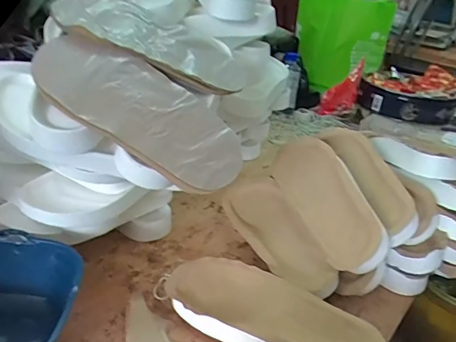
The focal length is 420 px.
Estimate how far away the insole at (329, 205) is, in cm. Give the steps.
Edges: (289, 142), (373, 268)
Actual span: about 20.9 cm
Span in the image = sqrt((373 - 289)^2 + (268 - 142)^2) = 151 px
Depth = focal length * actual span / span in the image = 420 * 20.9 / 151 = 58.1 cm
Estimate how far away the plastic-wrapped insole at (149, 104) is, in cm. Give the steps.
Edges: (40, 47), (238, 174)
Actual span: about 24.9 cm
Span in the image = sqrt((238 - 40)^2 + (174 - 47)^2) = 235 px
Depth = focal length * actual span / span in the image = 420 * 24.9 / 235 = 44.5 cm
